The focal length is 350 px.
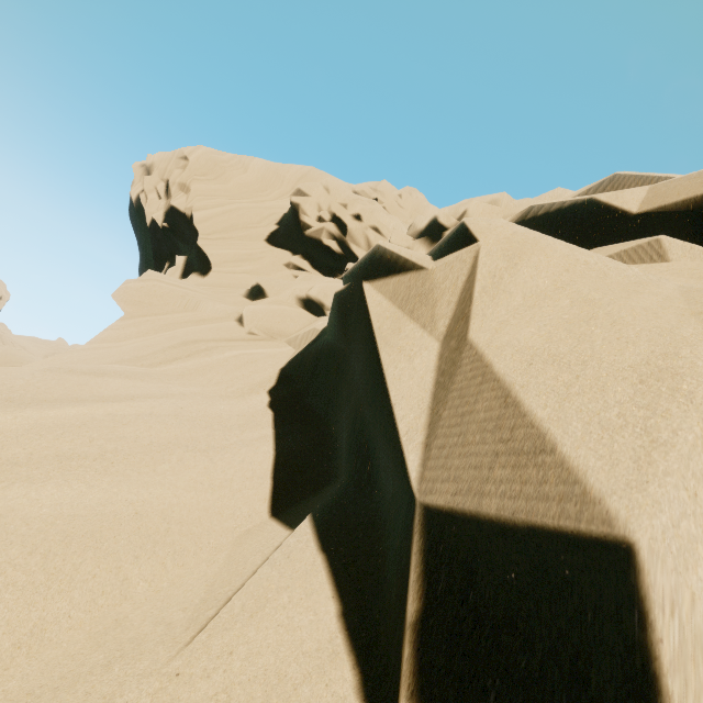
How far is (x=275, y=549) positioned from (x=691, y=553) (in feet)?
5.48

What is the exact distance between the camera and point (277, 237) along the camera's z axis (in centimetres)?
1412

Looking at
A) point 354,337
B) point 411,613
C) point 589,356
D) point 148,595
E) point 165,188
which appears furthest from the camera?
point 165,188

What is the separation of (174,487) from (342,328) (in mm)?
1871

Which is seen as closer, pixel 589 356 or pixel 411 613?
pixel 411 613

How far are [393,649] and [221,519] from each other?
1461 millimetres

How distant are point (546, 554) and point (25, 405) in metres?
3.26

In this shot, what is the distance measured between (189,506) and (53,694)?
1.03 m

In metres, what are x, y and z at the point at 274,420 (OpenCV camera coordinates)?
(-0.72, 0.63, 3.25)

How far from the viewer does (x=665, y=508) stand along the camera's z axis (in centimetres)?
72

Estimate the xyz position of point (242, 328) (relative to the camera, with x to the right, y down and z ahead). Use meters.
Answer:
(-1.83, -0.38, 5.89)

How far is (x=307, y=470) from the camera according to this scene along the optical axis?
2.74 metres

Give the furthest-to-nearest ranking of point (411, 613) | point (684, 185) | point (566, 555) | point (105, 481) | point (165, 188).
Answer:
1. point (165, 188)
2. point (684, 185)
3. point (105, 481)
4. point (411, 613)
5. point (566, 555)

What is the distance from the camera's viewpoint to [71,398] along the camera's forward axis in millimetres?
2795

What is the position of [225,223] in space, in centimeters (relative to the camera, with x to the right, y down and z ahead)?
(-519, -528, 1451)

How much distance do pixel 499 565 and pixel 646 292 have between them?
1388mm

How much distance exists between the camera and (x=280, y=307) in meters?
6.83

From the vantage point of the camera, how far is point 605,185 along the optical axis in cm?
489

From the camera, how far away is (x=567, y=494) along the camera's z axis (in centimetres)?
86

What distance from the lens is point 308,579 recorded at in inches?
59.0

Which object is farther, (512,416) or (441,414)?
(441,414)

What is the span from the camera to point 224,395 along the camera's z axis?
3514 mm

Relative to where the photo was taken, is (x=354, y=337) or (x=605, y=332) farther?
(x=354, y=337)
